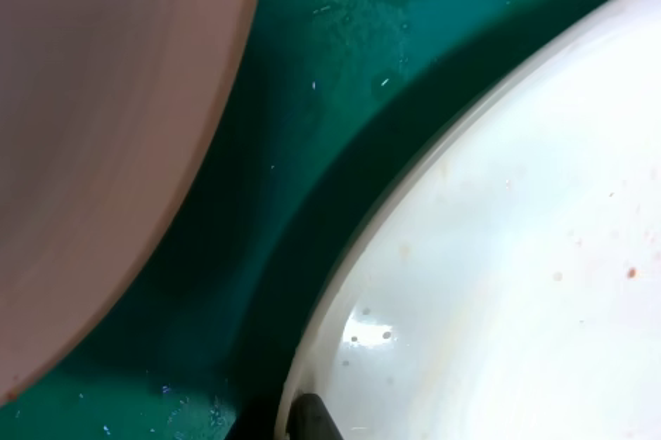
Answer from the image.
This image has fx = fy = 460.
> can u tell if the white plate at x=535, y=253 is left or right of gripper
The white plate at x=535, y=253? right.
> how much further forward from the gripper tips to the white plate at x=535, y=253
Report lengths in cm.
Something like 1.4cm.
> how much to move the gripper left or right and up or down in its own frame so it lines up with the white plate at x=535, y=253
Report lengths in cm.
It's 5.3cm right and 3.1cm up in the gripper's frame.
